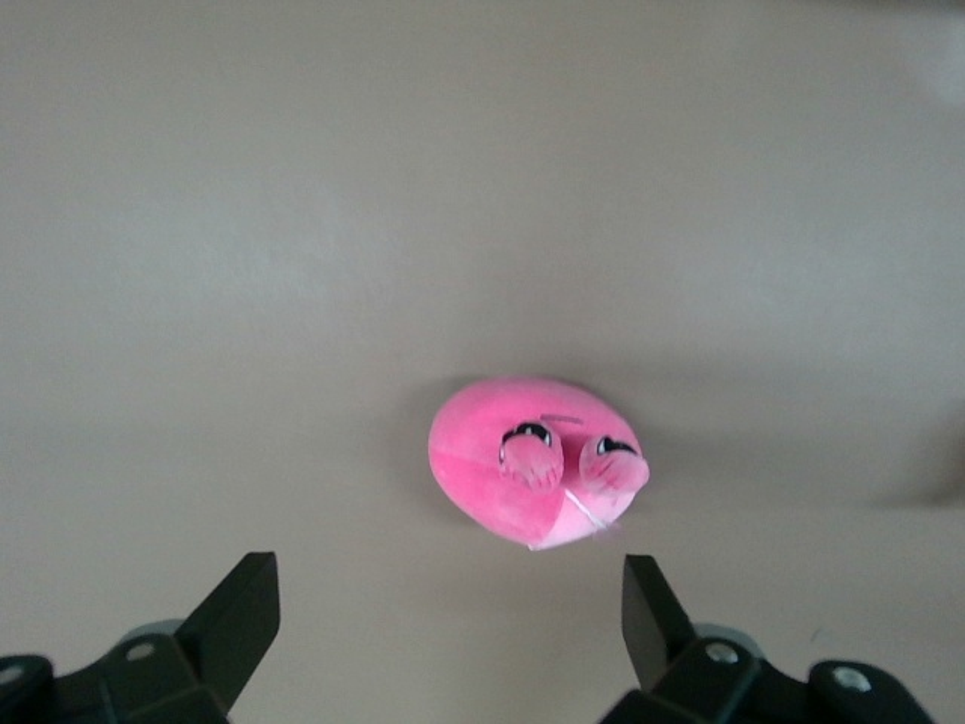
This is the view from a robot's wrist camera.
Prompt: What lateral correction lines the TCP up with the pink toy in centimeters?
Response: right 4.5

Prompt: Please estimate how far the pink toy lies ahead of the gripper tips along its pointing axis. Answer in centimeters.
Response: 24.4

